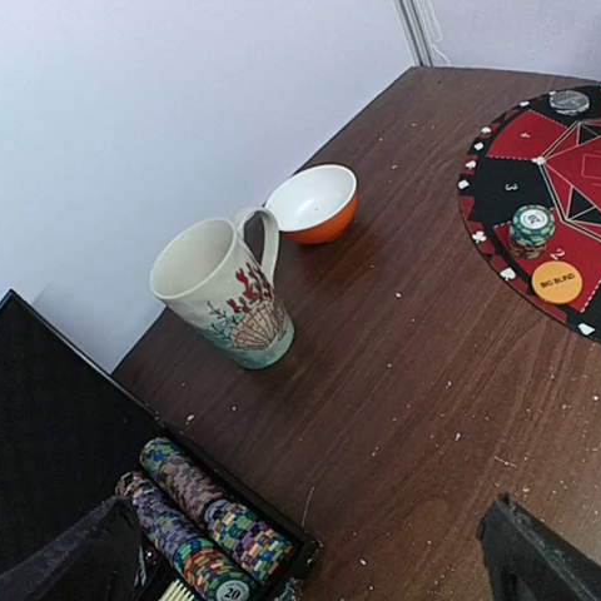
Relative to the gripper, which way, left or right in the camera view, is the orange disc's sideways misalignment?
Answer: right
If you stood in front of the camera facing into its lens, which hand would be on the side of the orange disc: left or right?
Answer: left
